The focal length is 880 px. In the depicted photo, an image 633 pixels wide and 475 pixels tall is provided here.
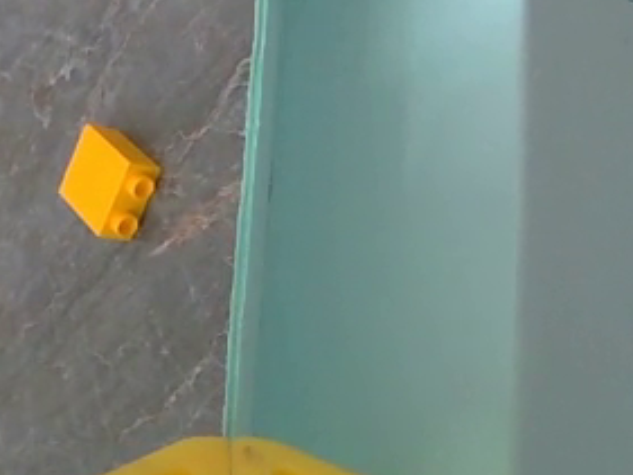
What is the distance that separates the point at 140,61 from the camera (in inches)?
13.72

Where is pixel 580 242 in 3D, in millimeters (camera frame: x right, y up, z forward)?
(36, 0, 125)

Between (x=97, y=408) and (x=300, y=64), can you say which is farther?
(x=97, y=408)

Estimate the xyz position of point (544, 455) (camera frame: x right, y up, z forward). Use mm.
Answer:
(28, -27, 117)

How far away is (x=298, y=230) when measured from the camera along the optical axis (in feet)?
0.414

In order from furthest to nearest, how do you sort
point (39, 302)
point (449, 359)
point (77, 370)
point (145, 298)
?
point (39, 302)
point (77, 370)
point (145, 298)
point (449, 359)

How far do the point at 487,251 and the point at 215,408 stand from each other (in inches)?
7.62

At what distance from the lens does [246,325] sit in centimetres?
11.2

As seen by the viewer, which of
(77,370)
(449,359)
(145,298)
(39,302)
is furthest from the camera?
(39,302)

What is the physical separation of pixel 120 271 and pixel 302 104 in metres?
0.227

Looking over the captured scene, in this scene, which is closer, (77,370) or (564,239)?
(564,239)

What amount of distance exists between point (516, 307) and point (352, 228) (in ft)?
0.079

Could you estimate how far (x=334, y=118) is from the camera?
0.126 metres

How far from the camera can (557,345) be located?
4.72 inches

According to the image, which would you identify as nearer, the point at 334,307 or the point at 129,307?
the point at 334,307

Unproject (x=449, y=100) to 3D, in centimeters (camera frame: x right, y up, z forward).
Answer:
(1.8, 1.9, 11.9)

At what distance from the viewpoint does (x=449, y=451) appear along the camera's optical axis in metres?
0.116

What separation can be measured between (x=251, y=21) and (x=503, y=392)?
0.217 m

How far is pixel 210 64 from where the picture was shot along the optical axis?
12.44 inches

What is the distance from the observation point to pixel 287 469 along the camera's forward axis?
8.6 cm

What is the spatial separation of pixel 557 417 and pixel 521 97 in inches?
1.64

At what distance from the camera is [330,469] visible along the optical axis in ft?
0.281
